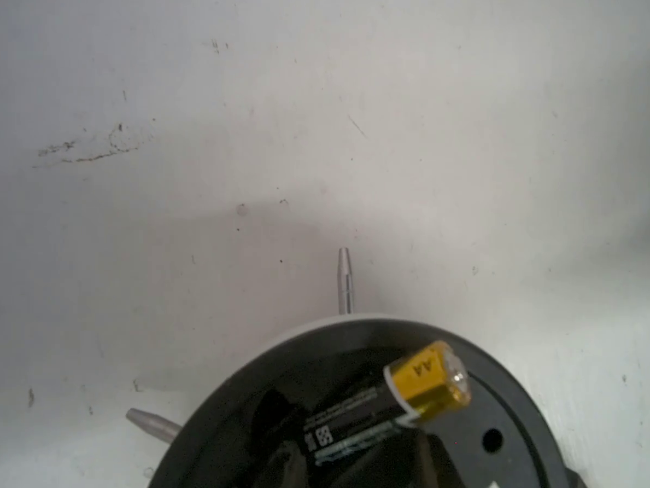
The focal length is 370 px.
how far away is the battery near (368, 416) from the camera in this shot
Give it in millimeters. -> Approx. 97 mm.
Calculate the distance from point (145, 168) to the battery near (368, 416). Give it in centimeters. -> Approx. 11.1 cm.
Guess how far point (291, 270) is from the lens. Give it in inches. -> Approx. 5.8 in.
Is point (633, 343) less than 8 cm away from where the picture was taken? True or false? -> False.
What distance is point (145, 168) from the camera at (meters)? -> Approx. 0.135 m.
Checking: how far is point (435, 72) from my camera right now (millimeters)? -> Approx. 158 mm.
